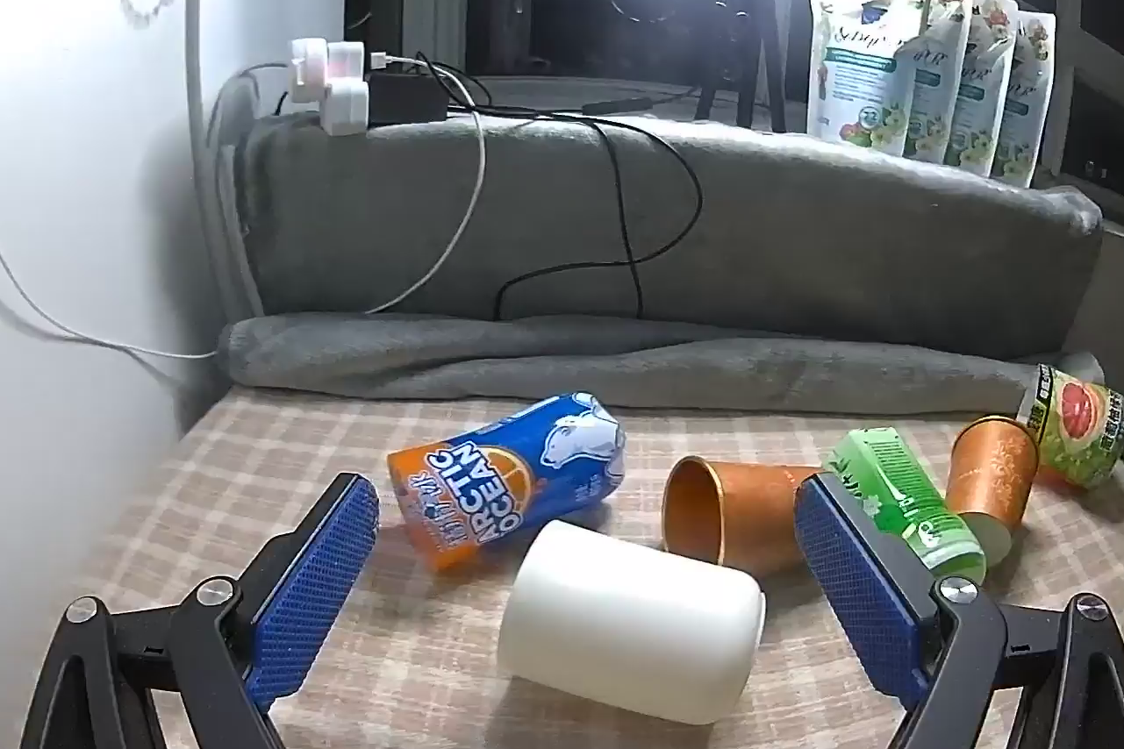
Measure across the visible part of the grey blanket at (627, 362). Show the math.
True size ≈ 6.5 cm
Opposite edges: (626, 406), (629, 320)
Size in the image = √((629 - 626)² + (406 - 320)²) = 86 px
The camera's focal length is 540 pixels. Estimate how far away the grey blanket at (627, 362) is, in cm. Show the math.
Depth = focal length × true size / size in the image = 540 × 6.5 / 86 = 40.8 cm
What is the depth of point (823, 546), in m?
0.093
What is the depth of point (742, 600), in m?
0.181
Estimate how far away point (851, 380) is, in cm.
39.0
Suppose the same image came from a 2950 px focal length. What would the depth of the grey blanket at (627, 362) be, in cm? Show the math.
Depth = focal length × true size / size in the image = 2950 × 6.5 / 86 = 223.0 cm
